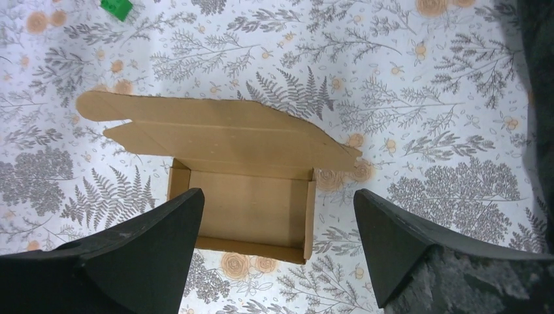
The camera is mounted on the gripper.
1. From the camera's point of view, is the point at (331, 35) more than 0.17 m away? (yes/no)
Yes.
